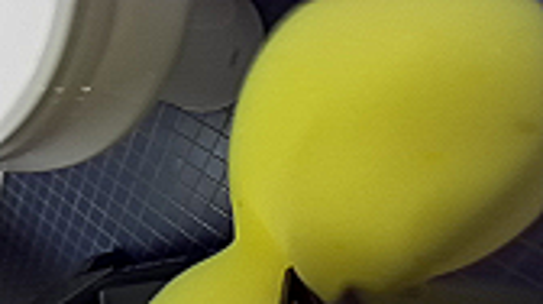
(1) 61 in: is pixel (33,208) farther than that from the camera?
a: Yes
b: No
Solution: b: No
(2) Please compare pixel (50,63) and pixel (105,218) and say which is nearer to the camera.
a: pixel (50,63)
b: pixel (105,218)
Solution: a: pixel (50,63)
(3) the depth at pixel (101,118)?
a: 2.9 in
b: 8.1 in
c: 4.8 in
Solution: b: 8.1 in
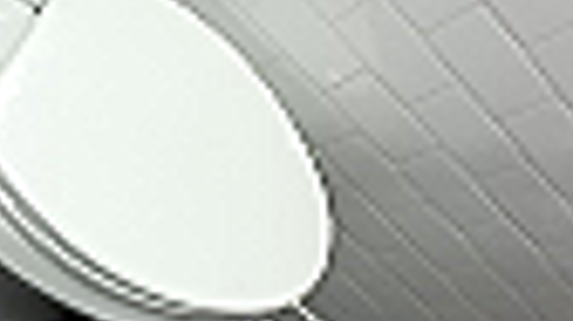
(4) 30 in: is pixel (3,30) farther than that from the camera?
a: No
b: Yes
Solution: a: No
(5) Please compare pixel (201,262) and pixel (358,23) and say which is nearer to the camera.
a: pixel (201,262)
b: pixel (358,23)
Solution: a: pixel (201,262)
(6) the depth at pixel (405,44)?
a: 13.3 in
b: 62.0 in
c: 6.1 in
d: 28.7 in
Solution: d: 28.7 in
